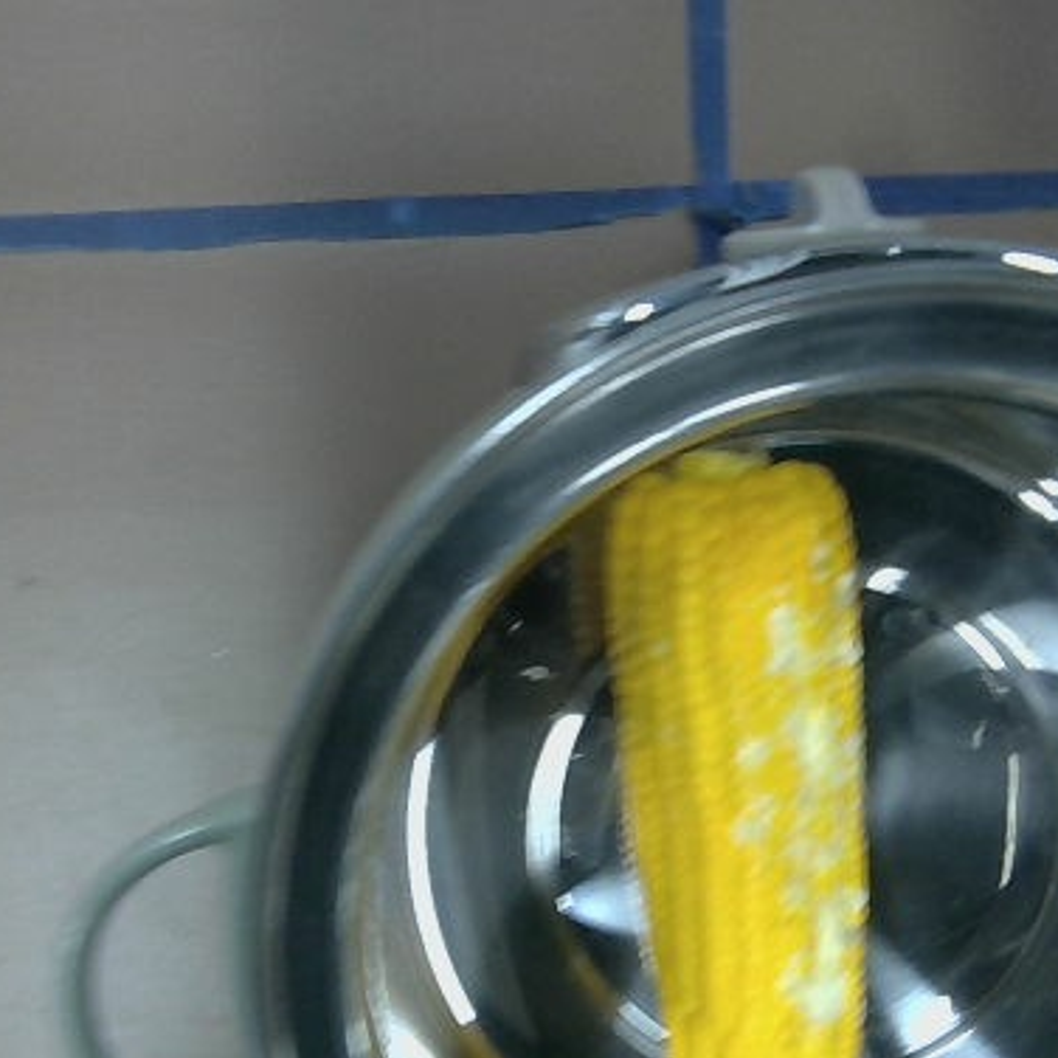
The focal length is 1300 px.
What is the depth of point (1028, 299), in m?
0.226
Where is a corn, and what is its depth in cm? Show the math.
Location: (733, 612)
Edges: (637, 862), (865, 848)
Span in pixels = sqrt((865 - 637)**2 + (862 - 848)**2) = 228 px
Actual span ~ 5.1 cm
Distance from the camera = focal length * actual span / span in pixels = 1300 * 5.1 / 228 = 29.1 cm
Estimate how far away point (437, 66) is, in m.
0.340
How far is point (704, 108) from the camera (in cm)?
34.6
